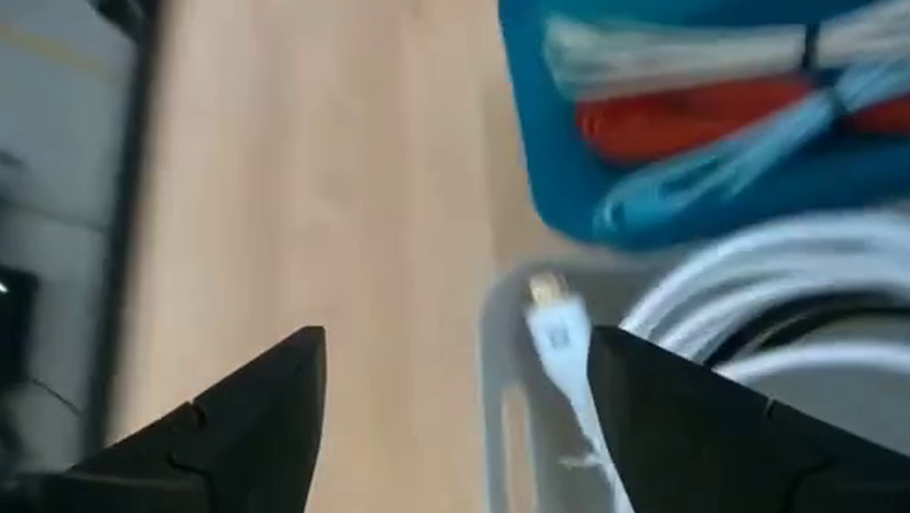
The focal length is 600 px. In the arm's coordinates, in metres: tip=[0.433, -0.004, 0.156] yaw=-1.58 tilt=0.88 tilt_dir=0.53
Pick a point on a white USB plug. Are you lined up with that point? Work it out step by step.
White USB plug: pixel (555, 332)
Where the gripper would land, going straight down: (637, 413)
Offset right in the image ≈ -0.008 m
Offset up in the image ≈ 0.020 m
Image right, in the arm's axes = (cos(yaw), sin(yaw)) = (cos(-1.58), sin(-1.58)) = (-0.009, -1.000)
Image up, in the arm's axes = (-sin(yaw), cos(yaw)) = (1.000, -0.009)
Move = offset right × image right + offset up × image up = -0.008 × (-0.009, -1.000) + 0.020 × (1.000, -0.009) = (0.020, 0.008) m
New position = tip + move = (0.433, -0.004) + (0.020, 0.008) = (0.453, 0.004) m
Distance to move = √(0.020² + 0.008²) = 0.022 m
Lined up (within 0.02 m)? 0.022 ≥ 0.02, so no
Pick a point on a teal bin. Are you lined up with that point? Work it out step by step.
Teal bin: pixel (691, 8)
Where the gripper would land, going straight down: (637, 413)
Offset right in the image ≈ 0.050 m
Offset up in the image ≈ 0.158 m
Image right, in the arm's axes = (cos(yaw), sin(yaw)) = (cos(-1.58), sin(-1.58)) = (-0.009, -1.000)
Image up, in the arm's axes = (-sin(yaw), cos(yaw)) = (1.000, -0.009)
Move = offset right × image right + offset up × image up = 0.050 × (-0.009, -1.000) + 0.158 × (1.000, -0.009) = (0.158, -0.051) m
New position = tip + move = (0.433, -0.004) + (0.158, -0.051) = (0.591, -0.055) m
Distance to move = √(0.158² + (-0.051)²) = 0.166 m
Lined up (within 0.02 m)? 0.166 ≥ 0.02, so no
